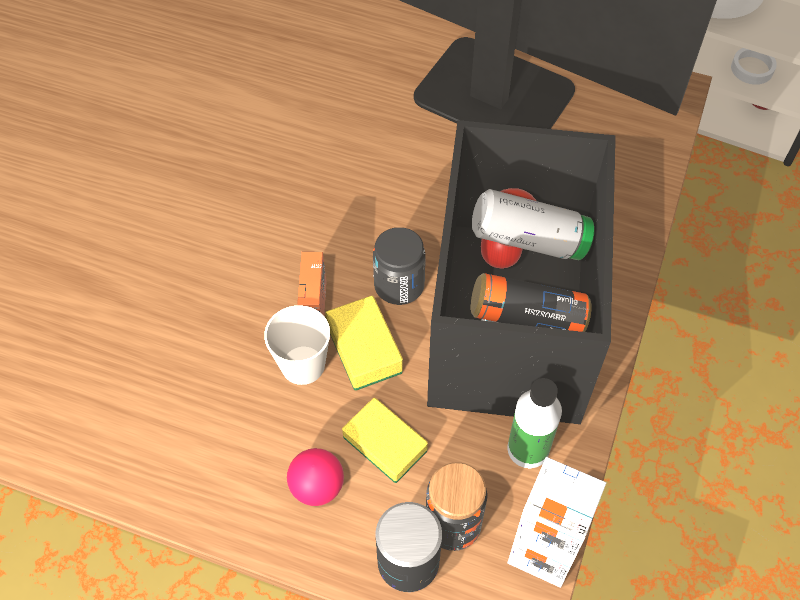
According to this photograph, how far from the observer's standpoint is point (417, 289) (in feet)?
4.463

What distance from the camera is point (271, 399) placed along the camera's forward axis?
1.308 metres

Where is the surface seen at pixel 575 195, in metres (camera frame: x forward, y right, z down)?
(1.352, 0.238, -0.142)

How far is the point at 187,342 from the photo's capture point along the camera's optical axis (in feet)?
4.438

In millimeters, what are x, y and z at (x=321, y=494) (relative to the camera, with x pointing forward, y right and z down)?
(1185, -93, 232)

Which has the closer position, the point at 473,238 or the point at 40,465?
the point at 40,465

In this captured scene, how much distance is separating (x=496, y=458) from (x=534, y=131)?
0.417 m

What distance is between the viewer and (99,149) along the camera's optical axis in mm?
1530

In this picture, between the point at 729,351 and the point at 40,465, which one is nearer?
the point at 40,465

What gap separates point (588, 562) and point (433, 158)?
827 mm

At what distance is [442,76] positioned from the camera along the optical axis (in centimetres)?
159.3

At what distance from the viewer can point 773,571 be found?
1.831 meters

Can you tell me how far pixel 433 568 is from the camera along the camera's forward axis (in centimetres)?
113.4

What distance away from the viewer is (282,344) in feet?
4.322

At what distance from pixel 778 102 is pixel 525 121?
0.950 m

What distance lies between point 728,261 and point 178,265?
129.2 centimetres

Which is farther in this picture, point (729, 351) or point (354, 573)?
point (729, 351)

